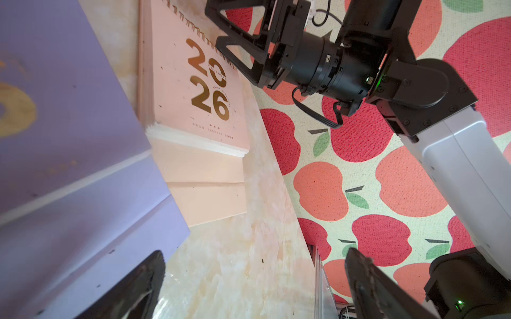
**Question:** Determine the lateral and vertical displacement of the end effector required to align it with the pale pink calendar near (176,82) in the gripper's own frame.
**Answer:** 7.3 cm left; 7.0 cm up

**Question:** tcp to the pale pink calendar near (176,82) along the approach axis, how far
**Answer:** 12.3 cm

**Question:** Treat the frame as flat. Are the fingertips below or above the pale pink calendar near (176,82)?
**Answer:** below

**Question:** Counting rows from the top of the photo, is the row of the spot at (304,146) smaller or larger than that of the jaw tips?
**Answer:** smaller

